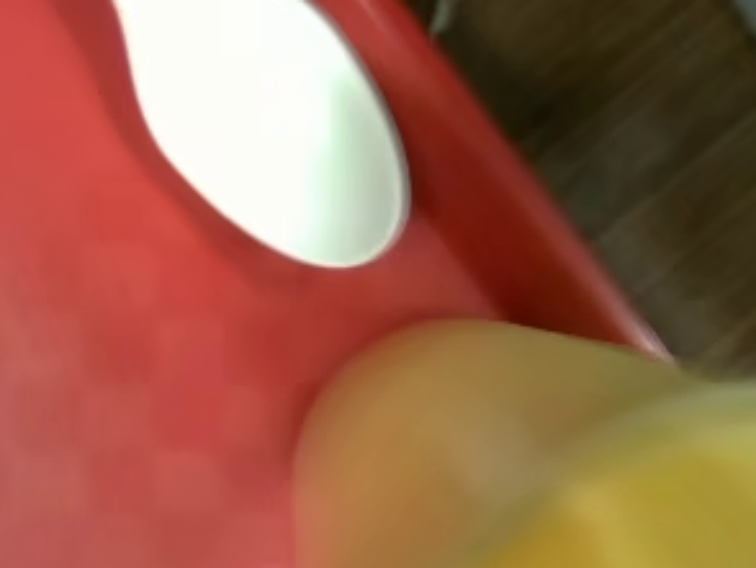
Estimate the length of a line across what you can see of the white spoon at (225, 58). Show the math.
Physical size ≈ 3.0 cm
Edge pixels: (143, 111), (310, 5)
Size in the image = √((310 − 143)² + (111 − 5)²) = 198 px
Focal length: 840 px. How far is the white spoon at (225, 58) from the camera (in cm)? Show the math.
Distance = focal length × physical size ÷ size in the image = 840 × 3.0 ÷ 198 = 12.7 cm
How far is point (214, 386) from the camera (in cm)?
15.0
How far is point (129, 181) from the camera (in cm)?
13.8
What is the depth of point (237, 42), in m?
0.125
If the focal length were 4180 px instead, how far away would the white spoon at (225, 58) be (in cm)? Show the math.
Distance = focal length × physical size ÷ size in the image = 4180 × 3.0 ÷ 198 = 63.3 cm
